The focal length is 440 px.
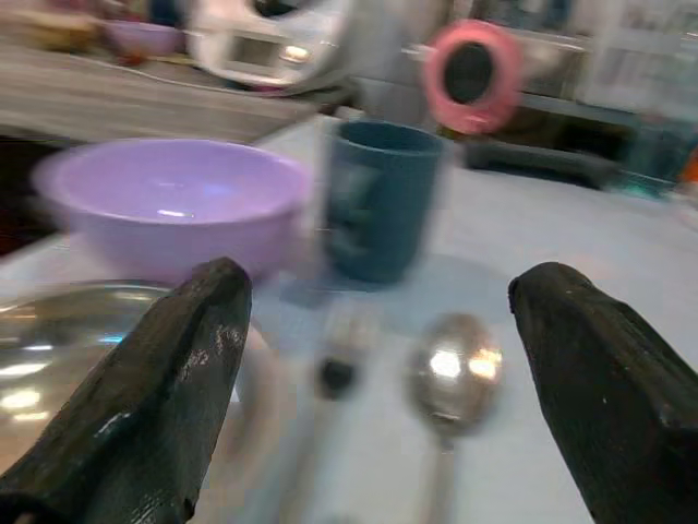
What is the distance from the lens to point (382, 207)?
246 mm

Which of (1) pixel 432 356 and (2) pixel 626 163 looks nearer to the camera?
(1) pixel 432 356

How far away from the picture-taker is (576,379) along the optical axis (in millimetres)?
76

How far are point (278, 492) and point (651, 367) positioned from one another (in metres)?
0.13

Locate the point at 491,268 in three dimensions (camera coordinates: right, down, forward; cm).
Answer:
(10.6, 0.9, 32.9)

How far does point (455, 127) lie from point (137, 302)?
1.840 feet

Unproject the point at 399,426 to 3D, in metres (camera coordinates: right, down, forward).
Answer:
(0.022, 0.073, 0.190)

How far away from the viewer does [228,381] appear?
0.09m

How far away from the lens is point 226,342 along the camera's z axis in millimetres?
85

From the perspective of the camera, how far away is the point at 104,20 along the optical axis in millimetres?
1016

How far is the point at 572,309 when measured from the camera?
0.257 feet

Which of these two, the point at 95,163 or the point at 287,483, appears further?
the point at 95,163

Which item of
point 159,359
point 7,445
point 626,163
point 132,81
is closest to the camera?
point 159,359

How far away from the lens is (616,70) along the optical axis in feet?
2.00

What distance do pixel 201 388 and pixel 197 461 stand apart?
0.01m

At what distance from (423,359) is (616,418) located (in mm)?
150

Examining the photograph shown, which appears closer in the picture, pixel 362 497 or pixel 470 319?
pixel 362 497

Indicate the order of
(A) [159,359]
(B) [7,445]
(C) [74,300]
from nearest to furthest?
1. (A) [159,359]
2. (B) [7,445]
3. (C) [74,300]

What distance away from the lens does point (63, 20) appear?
94.3 centimetres

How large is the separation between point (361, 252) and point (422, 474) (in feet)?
0.41

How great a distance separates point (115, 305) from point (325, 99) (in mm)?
685

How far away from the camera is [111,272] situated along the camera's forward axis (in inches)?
10.21

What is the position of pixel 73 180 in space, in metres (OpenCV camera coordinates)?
(-0.147, -0.040, 0.234)
